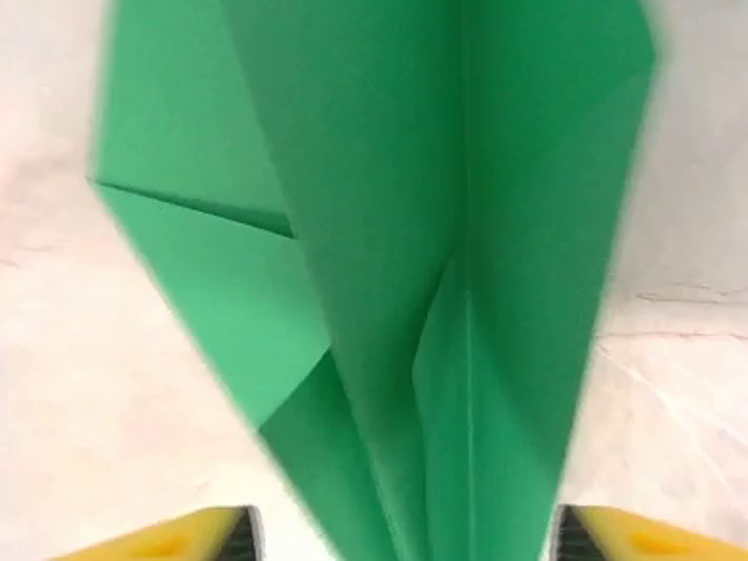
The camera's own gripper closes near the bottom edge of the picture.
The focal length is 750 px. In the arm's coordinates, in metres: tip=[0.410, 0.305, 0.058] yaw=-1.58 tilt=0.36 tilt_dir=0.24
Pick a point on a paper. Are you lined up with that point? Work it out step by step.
Paper: pixel (380, 60)
Spot straight below the gripper: (423, 457)
Gap right in the picture ≈ -0.007 m
Gap up in the picture ≈ 0.064 m
Picture right, in the arm's axes = (cos(yaw), sin(yaw)) = (cos(-1.58), sin(-1.58)) = (-0.009, -1.000)
Picture up, in the arm's axes = (-sin(yaw), cos(yaw)) = (1.000, -0.009)
Move = gap right * picture right + gap up * picture up = -0.007 * (-0.009, -1.000) + 0.064 * (1.000, -0.009) = (0.064, 0.006) m
Goal = tip + move = (0.410, 0.305) + (0.064, 0.006) = (0.474, 0.311) m
Distance to move = sqrt(0.064^2 + 0.006^2) = 0.064 m
Lined up (within 0.02 m)? 0.064 >= 0.02, so no
